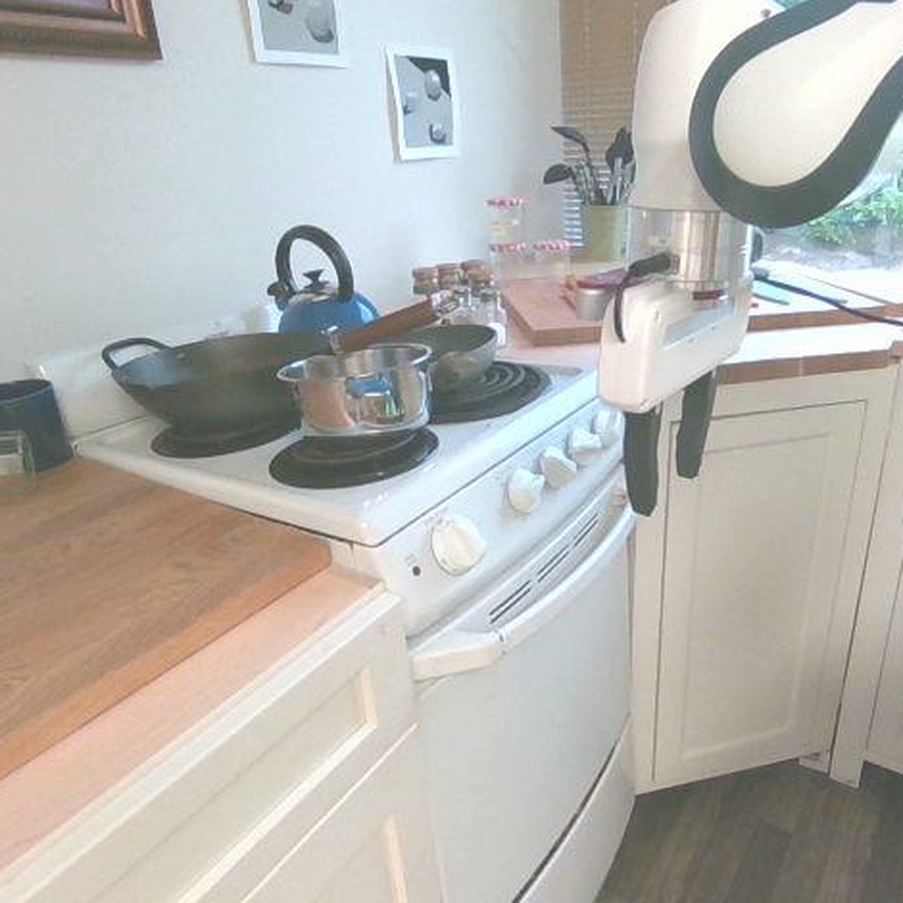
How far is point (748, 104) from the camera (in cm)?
38.4
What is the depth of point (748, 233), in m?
0.531
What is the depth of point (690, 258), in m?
0.516
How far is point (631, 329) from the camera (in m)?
0.494
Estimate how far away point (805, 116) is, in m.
0.373
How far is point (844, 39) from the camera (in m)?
0.363
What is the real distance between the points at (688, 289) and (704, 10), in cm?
17.2
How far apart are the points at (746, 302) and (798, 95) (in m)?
0.266
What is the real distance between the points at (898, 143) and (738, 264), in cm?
12.3
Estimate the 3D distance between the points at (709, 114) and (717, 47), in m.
0.100
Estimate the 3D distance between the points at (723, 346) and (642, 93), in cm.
20.7
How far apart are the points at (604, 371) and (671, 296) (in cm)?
6.8
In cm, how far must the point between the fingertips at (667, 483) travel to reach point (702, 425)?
5.8
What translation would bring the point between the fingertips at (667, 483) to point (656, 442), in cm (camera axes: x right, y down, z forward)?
-2.2, -3.3, -6.6
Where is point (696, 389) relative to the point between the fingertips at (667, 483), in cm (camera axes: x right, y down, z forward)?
2.4, -7.8, 0.3
